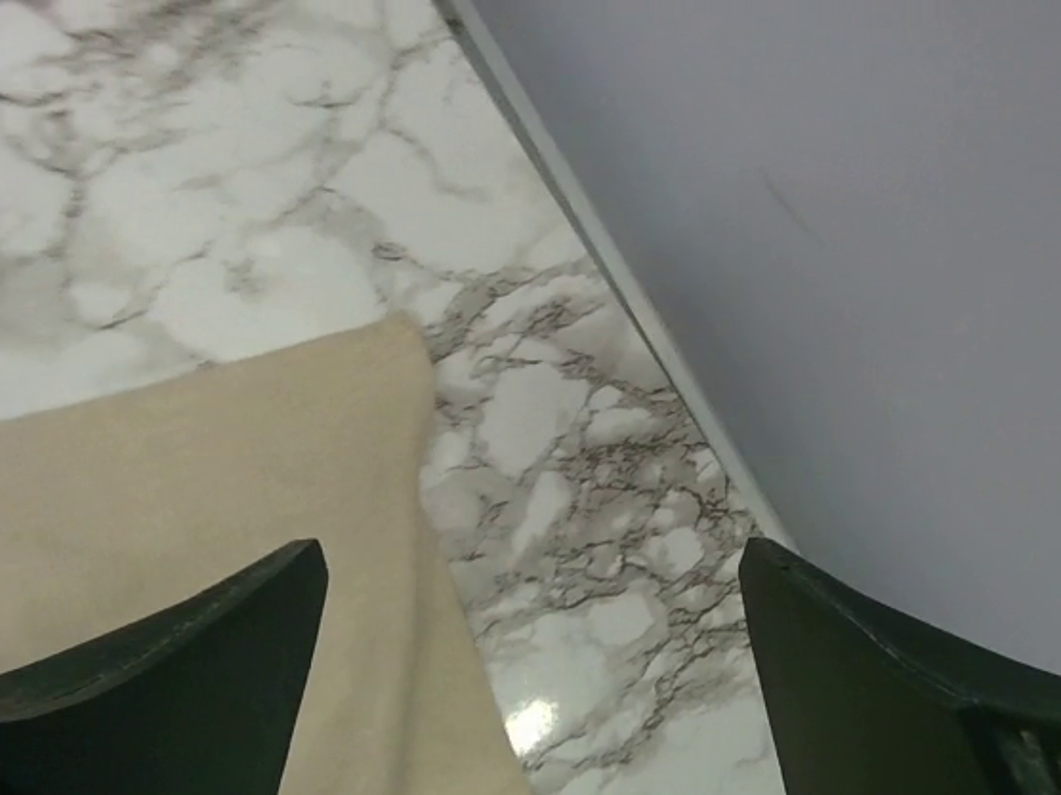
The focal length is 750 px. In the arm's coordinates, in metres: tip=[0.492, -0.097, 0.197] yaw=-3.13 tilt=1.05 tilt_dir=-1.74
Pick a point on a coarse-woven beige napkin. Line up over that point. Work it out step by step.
Coarse-woven beige napkin: at (94, 513)
Spot straight below the gripper: (416, 568)
Gap right in the image ≈ -0.121 m
Gap up in the image ≈ 0.020 m
Image right, in the arm's axes = (cos(yaw), sin(yaw)) = (cos(-3.13), sin(-3.13)) = (-1.000, -0.012)
Image up, in the arm's axes = (-sin(yaw), cos(yaw)) = (0.012, -1.000)
Move = gap right × image right + gap up × image up = -0.121 × (-1.000, -0.012) + 0.020 × (0.012, -1.000) = (0.121, -0.019) m
Target = tip + move = (0.492, -0.097) + (0.121, -0.019) = (0.613, -0.116) m
Length of the move = √(0.121² + (-0.019)²) = 0.122 m
Lined up before the move (within 0.02 m)? 0.122 ≥ 0.02, so no
